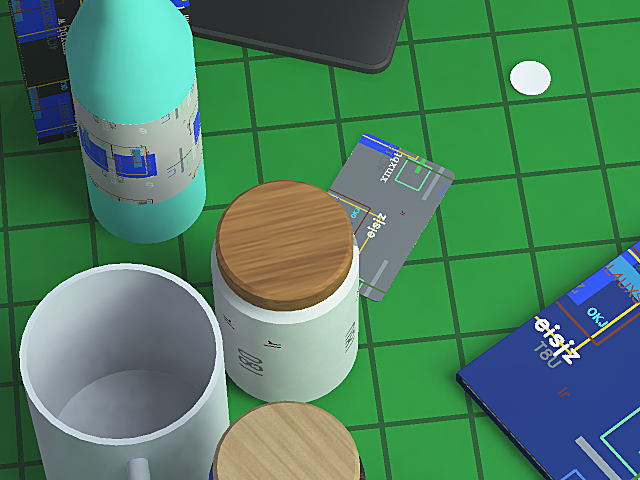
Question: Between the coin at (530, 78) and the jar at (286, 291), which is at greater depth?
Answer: The coin.

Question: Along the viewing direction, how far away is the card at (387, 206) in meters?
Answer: Around 1.32 metres.

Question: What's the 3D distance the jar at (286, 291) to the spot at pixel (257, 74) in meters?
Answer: Around 0.22 metres.

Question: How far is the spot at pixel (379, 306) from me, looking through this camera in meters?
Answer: Around 1.29 metres.

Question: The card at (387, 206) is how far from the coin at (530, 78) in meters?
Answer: Around 0.11 metres.

